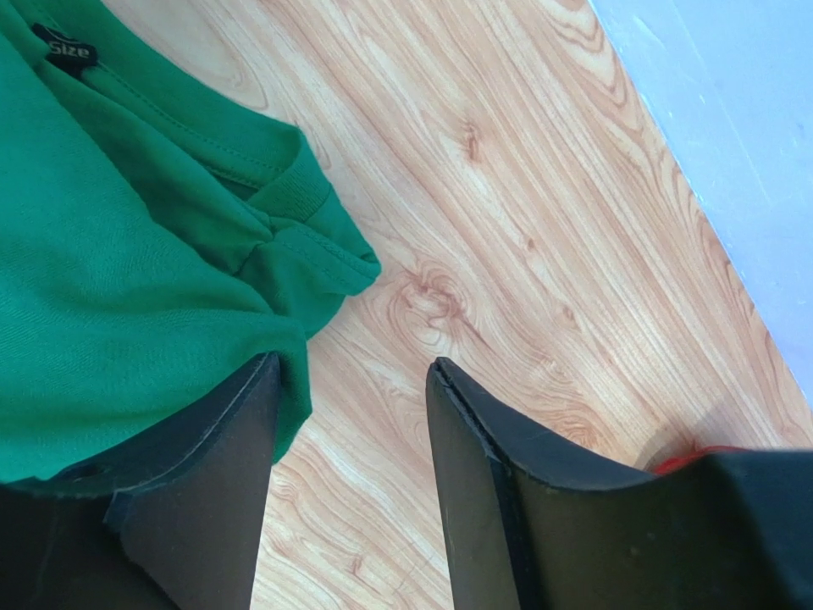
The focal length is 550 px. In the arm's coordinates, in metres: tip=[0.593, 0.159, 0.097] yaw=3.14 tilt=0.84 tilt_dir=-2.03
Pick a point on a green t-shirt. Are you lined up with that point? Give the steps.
Green t-shirt: pixel (9, 254)
Going straight down, the gripper lands at: (273, 323)
Gap right in the picture ≈ -0.082 m
Gap up in the picture ≈ 0.031 m
Picture right, in the arm's axes = (cos(yaw), sin(yaw)) = (cos(3.14), sin(3.14)) = (-1.000, 0.002)
Picture up, in the arm's axes = (-sin(yaw), cos(yaw)) = (-0.002, -1.000)
Move = gap right × picture right + gap up × picture up = -0.082 × (-1.000, 0.002) + 0.031 × (-0.002, -1.000) = (0.082, -0.031) m
New position = tip + move = (0.593, 0.159) + (0.082, -0.031) = (0.675, 0.128) m
Length of the move = √(0.082² + (-0.031)²) = 0.088 m
Lined up (within 0.02 m)? 0.088 ≥ 0.02, so no
